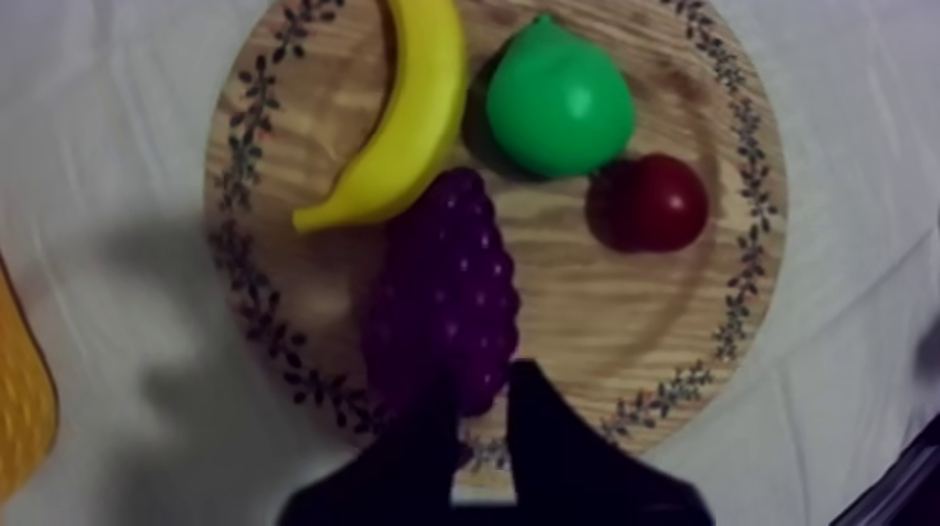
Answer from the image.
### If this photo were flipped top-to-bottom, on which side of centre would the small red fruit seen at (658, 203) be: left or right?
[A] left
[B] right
B

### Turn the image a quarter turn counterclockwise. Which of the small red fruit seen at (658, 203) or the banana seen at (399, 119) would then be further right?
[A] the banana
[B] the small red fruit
B

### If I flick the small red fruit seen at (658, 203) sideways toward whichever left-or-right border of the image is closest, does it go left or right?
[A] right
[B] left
A

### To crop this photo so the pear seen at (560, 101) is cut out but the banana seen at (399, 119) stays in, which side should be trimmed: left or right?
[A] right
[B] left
A

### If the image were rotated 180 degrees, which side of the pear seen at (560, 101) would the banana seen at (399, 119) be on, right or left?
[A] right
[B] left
A

